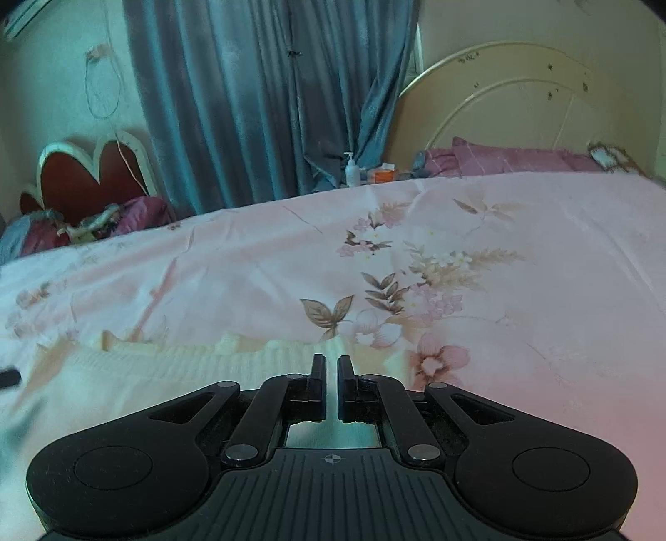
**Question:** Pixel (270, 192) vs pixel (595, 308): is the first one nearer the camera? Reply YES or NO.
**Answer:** NO

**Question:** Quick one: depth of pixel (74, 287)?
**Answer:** Pixel (74, 287) is at a depth of 0.349 metres.

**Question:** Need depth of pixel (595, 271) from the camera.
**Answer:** From the viewpoint of this photo, pixel (595, 271) is 0.232 metres away.

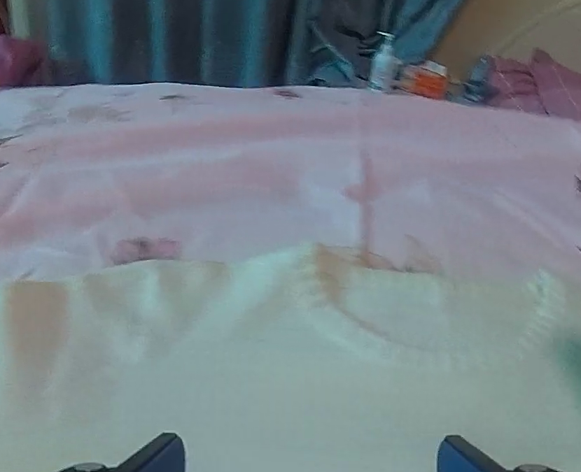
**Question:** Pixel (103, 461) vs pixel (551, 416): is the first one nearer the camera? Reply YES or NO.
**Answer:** YES

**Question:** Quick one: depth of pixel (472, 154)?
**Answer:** Pixel (472, 154) is at a depth of 0.430 metres.

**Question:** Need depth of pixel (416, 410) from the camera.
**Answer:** From the viewpoint of this photo, pixel (416, 410) is 0.230 metres away.

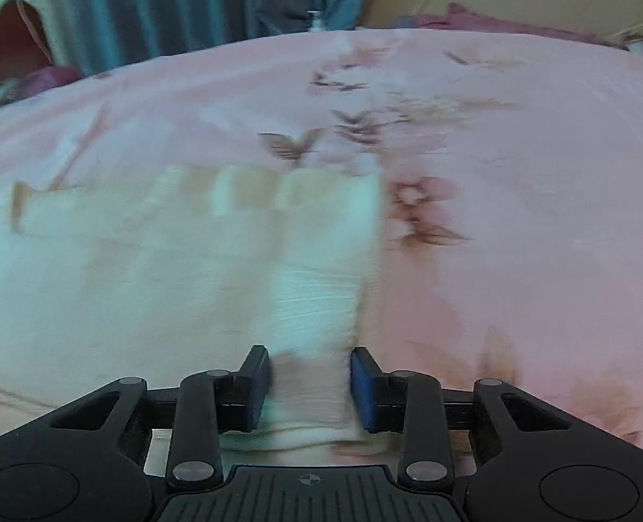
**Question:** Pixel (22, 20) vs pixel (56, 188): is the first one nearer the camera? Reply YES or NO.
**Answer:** NO

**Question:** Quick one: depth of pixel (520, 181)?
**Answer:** Pixel (520, 181) is at a depth of 0.240 metres.

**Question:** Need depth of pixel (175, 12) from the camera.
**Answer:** From the viewpoint of this photo, pixel (175, 12) is 1.195 metres away.

